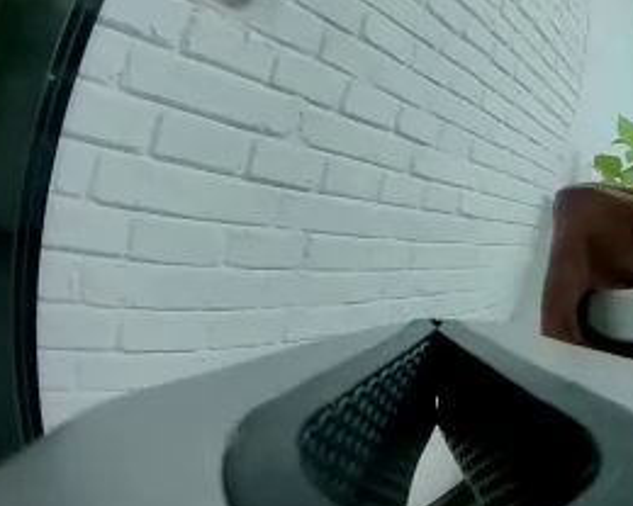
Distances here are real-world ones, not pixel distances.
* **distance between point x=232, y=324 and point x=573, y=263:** 51 cm.
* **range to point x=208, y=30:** 42 cm.
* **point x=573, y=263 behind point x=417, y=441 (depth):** 4 cm.
